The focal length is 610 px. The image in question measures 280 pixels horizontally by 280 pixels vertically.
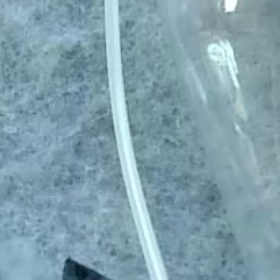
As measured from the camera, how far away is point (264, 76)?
0.464ft

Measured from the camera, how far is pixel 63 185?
0.133m

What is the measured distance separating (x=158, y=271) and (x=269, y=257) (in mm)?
24

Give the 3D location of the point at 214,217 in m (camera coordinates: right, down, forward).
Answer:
(0.016, 0.017, 0.136)

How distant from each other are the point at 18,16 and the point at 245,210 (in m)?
0.066

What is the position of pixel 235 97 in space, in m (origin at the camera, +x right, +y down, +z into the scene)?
(0.021, -0.009, 0.140)

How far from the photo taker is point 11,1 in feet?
0.454

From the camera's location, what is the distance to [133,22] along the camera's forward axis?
141mm

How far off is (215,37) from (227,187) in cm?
3.3

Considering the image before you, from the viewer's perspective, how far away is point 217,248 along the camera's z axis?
135 mm

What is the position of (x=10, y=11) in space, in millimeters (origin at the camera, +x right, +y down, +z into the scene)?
(-29, -29, 138)

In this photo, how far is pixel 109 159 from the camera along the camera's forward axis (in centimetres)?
13.5

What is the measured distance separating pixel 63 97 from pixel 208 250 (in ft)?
0.151

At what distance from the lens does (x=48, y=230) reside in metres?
0.131

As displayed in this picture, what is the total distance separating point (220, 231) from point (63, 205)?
3.4 cm

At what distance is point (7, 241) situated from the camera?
5.11 inches

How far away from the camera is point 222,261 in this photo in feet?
0.442
